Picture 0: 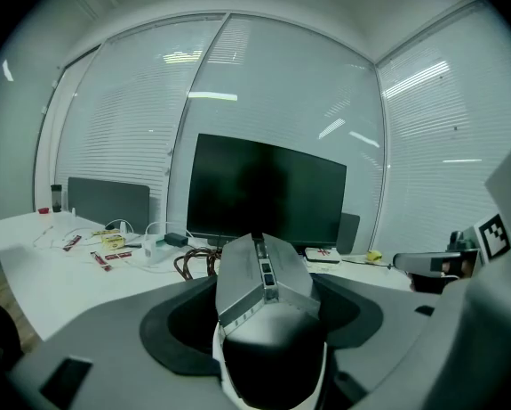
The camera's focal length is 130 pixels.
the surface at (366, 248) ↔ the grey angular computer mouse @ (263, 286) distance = 102.1cm
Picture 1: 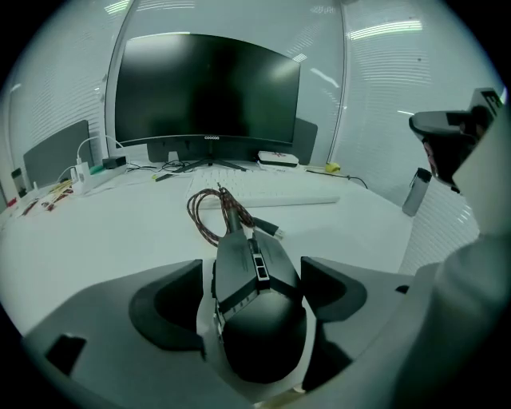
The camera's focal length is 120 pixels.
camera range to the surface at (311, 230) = 18.7cm
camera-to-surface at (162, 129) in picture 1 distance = 26.3cm
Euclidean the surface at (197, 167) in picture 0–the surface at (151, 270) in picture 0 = 37.2cm
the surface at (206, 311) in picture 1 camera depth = 7.8cm
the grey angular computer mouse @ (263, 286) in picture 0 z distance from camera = 8.2cm
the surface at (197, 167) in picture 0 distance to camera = 43.2cm
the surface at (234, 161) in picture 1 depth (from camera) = 49.5cm
